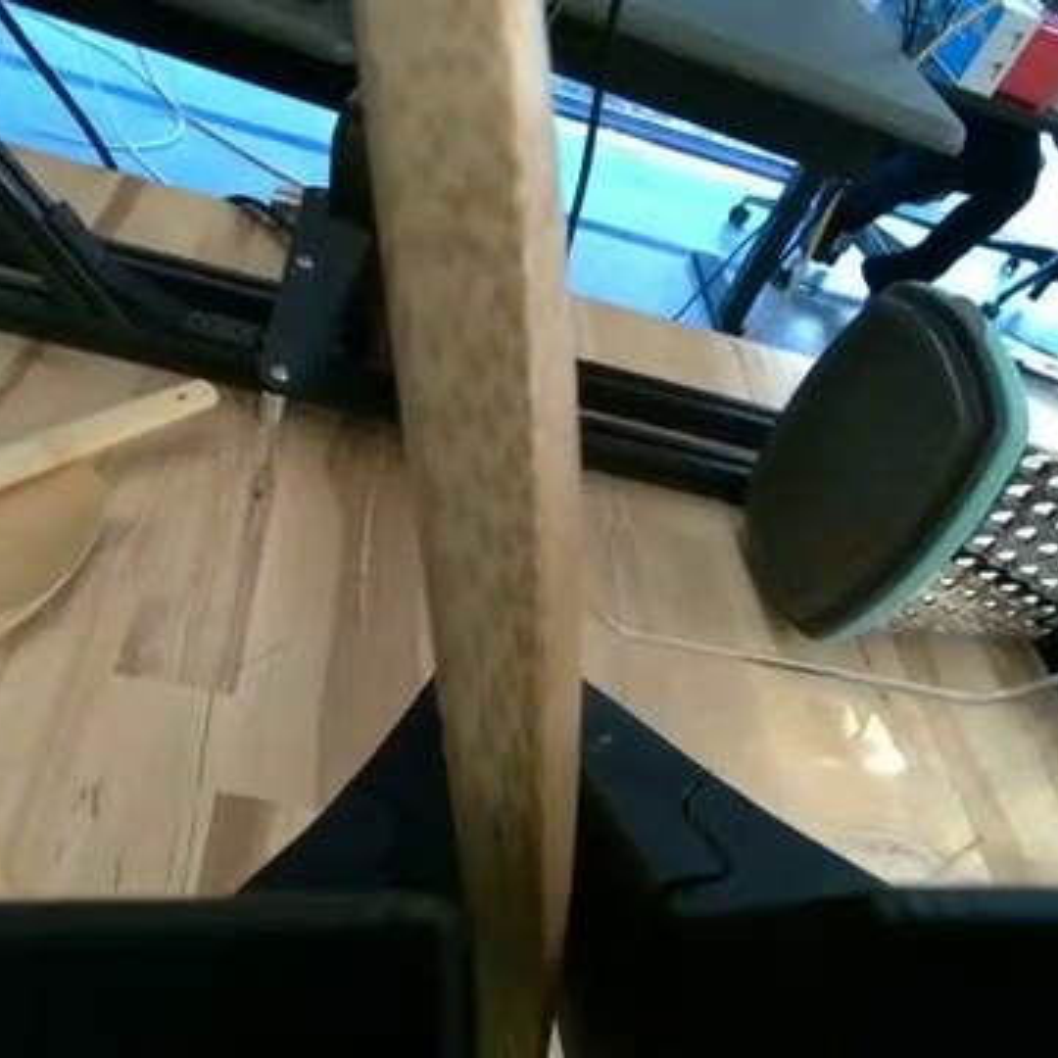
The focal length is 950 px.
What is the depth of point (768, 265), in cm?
252.1
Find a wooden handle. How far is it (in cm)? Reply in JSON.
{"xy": [454, 63], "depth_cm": 5.9}
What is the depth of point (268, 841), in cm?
31.0
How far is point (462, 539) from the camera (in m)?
0.07
